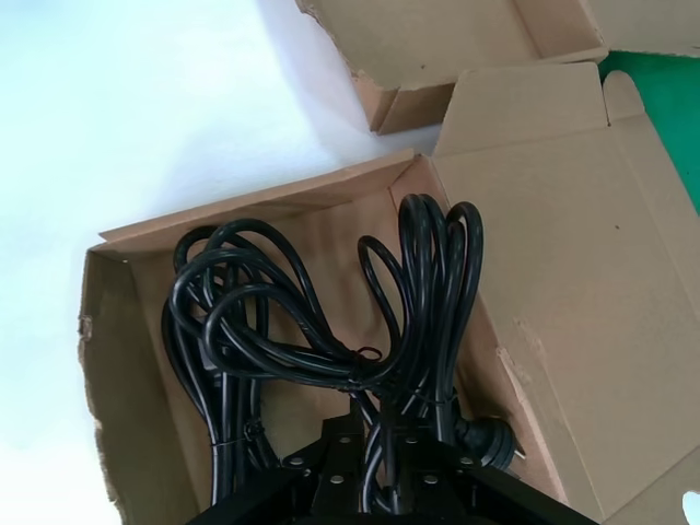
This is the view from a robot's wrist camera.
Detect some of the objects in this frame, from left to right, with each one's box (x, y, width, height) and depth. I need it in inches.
1. brown cardboard box: [80, 63, 620, 462], 10.6 in
2. brown cardboard box: [298, 0, 402, 135], 13.0 in

